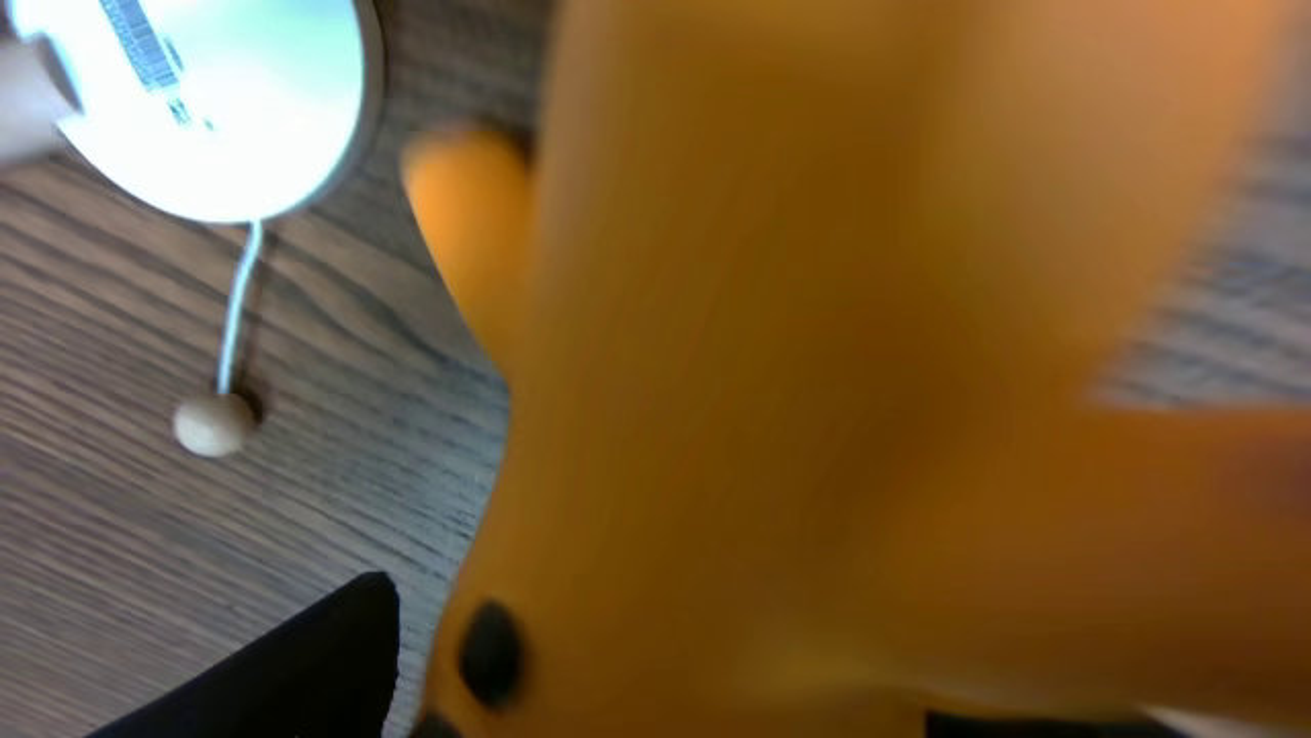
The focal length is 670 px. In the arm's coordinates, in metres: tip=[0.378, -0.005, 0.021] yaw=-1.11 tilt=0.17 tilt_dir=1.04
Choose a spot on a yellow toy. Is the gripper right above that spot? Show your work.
Yellow toy: at (816, 269)
Spot straight below the gripper: (667, 512)
Gap right in the image ~ 0.022 m
Gap up in the image ~ 0.045 m
Image right, in the arm's axes = (cos(yaw), sin(yaw)) = (cos(-1.11), sin(-1.11)) = (0.445, -0.896)
Image up, in the arm's axes = (-sin(yaw), cos(yaw)) = (0.896, 0.445)
Move = gap right * image right + gap up * image up = 0.022 * (0.445, -0.896) + 0.045 * (0.896, 0.445) = (0.050, 0.000) m
New position = tip + move = (0.378, -0.005) + (0.050, 0.000) = (0.428, -0.005) m
Length of the move = sqrt(0.050**2 + 0.000**2) = 0.050 m
Lined up (within 0.02 m)? 0.050 >= 0.02, so no
